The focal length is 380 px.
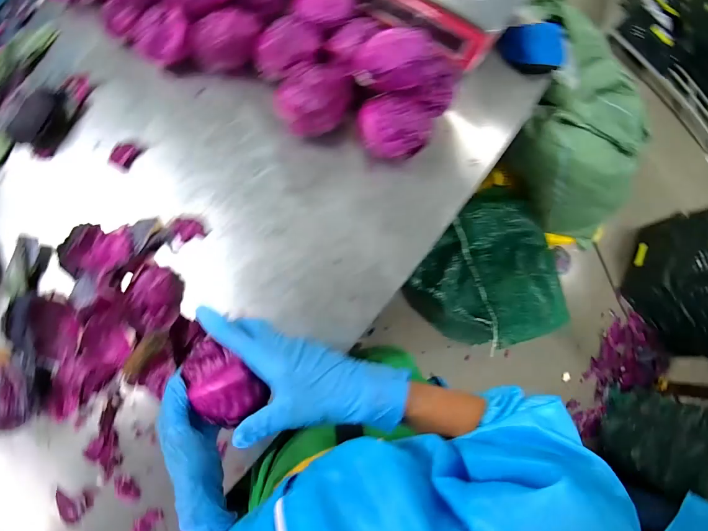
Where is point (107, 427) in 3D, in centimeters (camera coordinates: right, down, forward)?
(-34.9, 23.0, 42.5)

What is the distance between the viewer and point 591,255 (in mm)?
1407

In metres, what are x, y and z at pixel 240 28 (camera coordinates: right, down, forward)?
(-0.163, -0.362, 0.479)

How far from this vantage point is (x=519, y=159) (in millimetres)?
900

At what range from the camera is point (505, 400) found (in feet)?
1.10

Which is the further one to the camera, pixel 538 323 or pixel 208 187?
pixel 538 323

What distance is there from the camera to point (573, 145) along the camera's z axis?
2.179ft

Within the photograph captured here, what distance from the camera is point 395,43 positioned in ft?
1.33

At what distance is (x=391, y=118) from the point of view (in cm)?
46.5

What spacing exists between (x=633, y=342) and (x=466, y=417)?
1.59m

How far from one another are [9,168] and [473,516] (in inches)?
32.83

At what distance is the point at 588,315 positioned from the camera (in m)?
1.39

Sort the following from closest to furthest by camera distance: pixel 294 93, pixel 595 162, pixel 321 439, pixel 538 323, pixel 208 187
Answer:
pixel 321 439
pixel 294 93
pixel 208 187
pixel 595 162
pixel 538 323

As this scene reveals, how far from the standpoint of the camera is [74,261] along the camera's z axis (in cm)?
43.8

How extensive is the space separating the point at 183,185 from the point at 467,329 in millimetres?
808

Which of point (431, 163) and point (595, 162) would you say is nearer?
point (431, 163)

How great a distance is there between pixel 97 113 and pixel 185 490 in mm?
609

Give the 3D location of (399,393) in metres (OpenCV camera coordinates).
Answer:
(0.038, 0.105, 0.301)

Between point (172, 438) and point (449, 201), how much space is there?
1.509 ft

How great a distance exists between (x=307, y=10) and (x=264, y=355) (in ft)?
1.63

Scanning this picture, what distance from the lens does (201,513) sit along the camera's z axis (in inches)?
11.01

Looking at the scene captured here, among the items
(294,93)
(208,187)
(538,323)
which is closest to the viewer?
(294,93)
